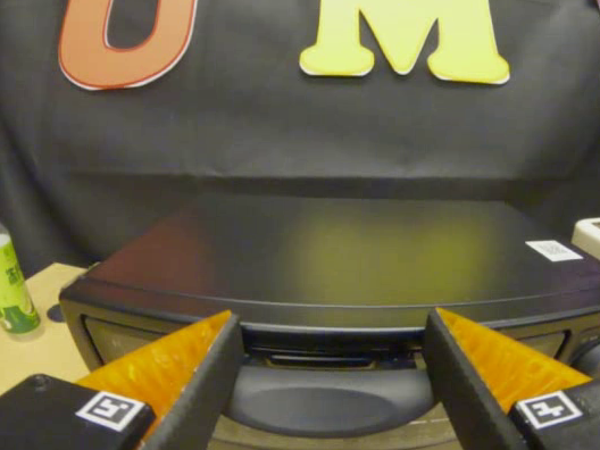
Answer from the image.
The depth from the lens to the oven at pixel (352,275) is 192 millimeters.
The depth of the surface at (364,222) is 276 millimeters.
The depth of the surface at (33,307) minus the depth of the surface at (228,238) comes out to 130 millimeters.
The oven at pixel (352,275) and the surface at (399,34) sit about 479 millimeters from each other.
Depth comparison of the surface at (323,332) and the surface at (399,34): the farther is the surface at (399,34).
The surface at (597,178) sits 519 millimeters from the camera.
